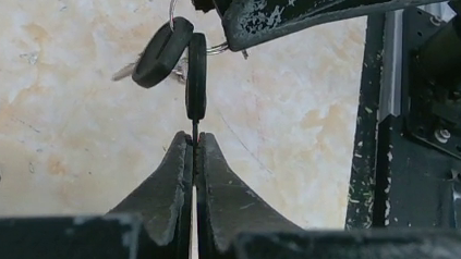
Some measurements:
Should the operator aim the camera further right or left to push the key at (160, 57) out of the frame sooner?
Right
To remove the key at (160, 57) from the shot by discarding one half, right or left, which half goes?
Left
